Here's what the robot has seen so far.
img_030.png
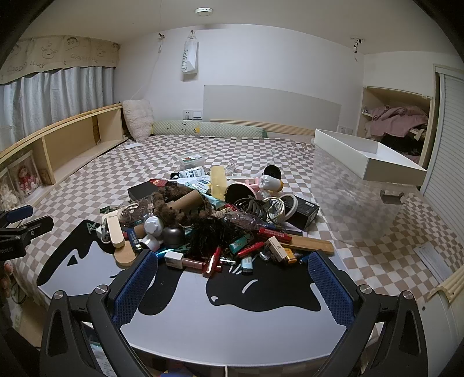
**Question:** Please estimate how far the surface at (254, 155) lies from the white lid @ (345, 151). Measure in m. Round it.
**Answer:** Roughly 0.66 metres.

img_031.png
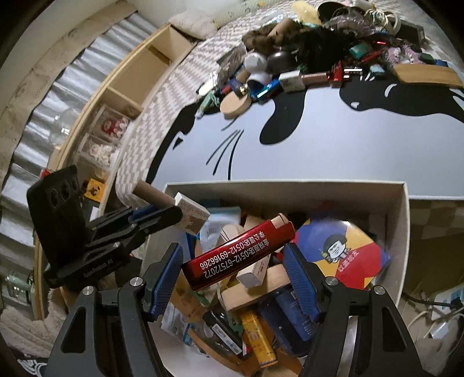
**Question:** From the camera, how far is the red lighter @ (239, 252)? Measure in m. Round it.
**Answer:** That's 0.11 metres.

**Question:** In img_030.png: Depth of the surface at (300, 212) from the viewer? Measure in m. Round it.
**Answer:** The depth is 0.46 metres.

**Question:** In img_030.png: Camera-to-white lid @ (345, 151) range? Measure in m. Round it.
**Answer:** 0.35 metres or so.

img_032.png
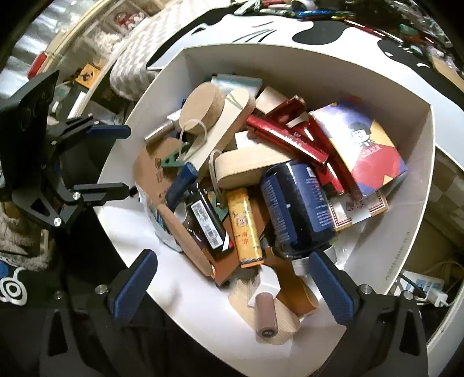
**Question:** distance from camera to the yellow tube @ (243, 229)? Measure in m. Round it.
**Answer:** The camera is 0.17 metres from the yellow tube @ (243, 229).

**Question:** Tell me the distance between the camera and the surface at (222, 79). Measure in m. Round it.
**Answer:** Close to 0.19 metres.

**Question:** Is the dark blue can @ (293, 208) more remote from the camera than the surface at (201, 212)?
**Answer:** No.

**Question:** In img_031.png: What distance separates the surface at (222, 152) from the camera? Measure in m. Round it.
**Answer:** I'd estimate 0.29 metres.

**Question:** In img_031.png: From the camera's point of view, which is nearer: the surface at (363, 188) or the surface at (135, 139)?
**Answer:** The surface at (363, 188) is closest.

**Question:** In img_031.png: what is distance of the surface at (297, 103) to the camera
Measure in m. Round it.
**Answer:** The surface at (297, 103) sits about 0.24 metres away.

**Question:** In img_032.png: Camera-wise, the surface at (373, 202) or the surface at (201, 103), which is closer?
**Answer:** the surface at (373, 202)

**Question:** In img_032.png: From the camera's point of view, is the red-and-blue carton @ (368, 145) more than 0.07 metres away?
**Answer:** Yes.

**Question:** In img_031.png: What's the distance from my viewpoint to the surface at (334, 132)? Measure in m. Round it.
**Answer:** 0.18 metres or so.

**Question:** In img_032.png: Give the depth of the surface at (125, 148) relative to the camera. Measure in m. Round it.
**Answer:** Approximately 0.20 metres.

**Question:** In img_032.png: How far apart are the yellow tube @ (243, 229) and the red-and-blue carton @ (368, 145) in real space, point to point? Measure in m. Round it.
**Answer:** 0.14 metres

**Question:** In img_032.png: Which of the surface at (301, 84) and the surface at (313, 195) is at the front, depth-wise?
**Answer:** The surface at (313, 195) is closer to the camera.

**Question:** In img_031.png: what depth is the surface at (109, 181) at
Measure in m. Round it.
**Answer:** 0.67 metres or so.

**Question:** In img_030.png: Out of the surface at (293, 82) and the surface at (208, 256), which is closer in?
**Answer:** The surface at (208, 256) is in front.

